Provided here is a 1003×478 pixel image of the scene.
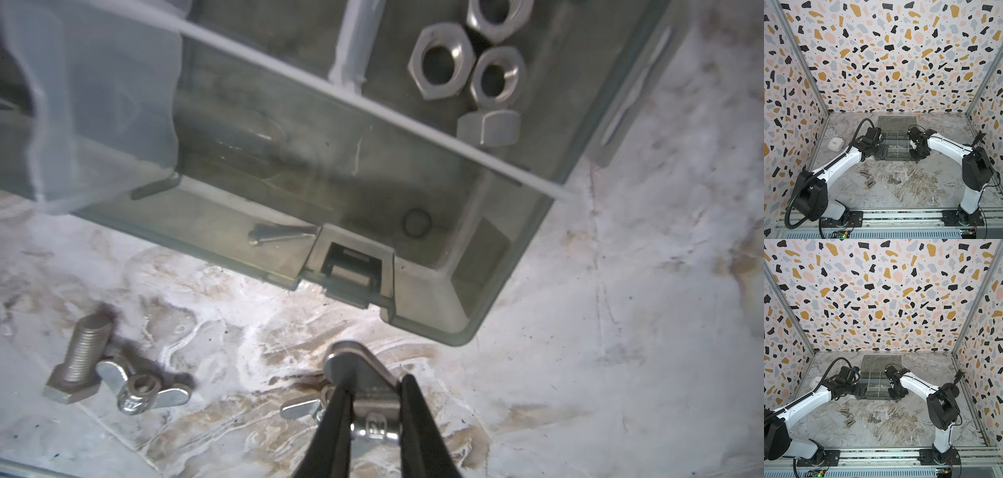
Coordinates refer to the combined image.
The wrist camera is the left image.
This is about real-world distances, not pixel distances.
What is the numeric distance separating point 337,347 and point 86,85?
0.339 ft

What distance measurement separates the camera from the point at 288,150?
130mm

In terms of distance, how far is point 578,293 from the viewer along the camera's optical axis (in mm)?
154

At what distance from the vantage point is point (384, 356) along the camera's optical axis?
173 mm

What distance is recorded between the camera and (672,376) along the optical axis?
17.3 cm

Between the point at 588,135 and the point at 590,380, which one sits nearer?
the point at 588,135

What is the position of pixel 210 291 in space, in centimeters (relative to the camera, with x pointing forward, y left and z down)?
(15.9, 9.8, 3.0)

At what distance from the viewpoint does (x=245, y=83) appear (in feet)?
0.394

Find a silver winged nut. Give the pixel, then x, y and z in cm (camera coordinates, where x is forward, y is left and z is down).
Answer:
[372, 426], at (8.0, 0.1, 5.2)

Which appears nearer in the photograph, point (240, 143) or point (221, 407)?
point (240, 143)

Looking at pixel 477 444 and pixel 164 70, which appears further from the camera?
pixel 477 444

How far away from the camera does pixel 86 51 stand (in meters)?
0.073

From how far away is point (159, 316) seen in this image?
0.166 m

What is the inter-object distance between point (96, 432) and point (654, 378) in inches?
15.69

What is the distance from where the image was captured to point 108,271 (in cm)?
15.6

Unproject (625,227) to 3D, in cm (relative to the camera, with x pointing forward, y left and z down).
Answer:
(14.0, -13.0, -0.5)

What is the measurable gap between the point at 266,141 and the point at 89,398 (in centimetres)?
22.5

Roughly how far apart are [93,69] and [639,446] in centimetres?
35.1
